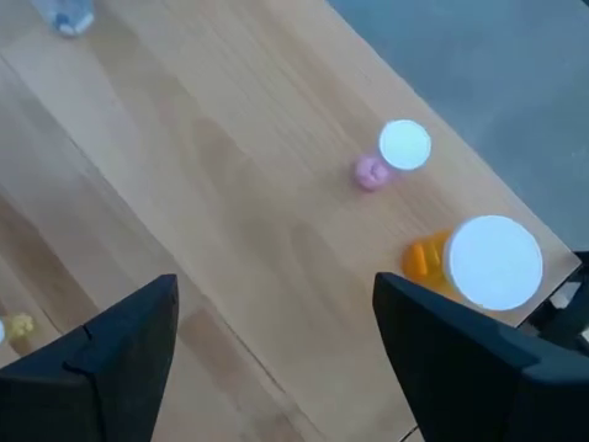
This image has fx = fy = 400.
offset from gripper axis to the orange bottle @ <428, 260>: 10.1 cm right / 5.2 cm down
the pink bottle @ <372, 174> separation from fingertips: 16.9 cm
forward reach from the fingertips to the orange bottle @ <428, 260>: 12.4 cm
